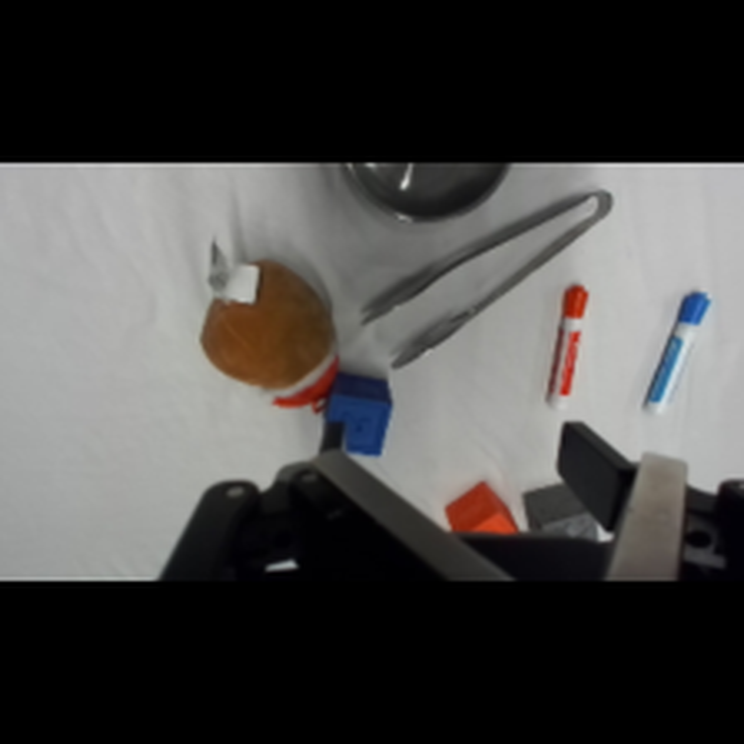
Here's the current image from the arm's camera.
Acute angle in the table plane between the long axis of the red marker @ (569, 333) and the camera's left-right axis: 89 degrees
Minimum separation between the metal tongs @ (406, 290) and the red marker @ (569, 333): 3.3 cm
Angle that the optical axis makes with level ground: 70 degrees
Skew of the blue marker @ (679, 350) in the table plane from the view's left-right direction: 82 degrees
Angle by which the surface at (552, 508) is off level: 72 degrees
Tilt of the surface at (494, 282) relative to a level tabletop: 0 degrees
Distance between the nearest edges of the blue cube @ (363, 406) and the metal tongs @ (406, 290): 1.5 cm
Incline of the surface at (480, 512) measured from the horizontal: 73 degrees
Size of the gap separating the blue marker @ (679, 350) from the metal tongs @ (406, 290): 11.6 cm
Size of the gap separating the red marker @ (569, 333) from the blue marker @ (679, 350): 8.5 cm
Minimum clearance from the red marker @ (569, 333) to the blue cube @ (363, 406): 16.1 cm
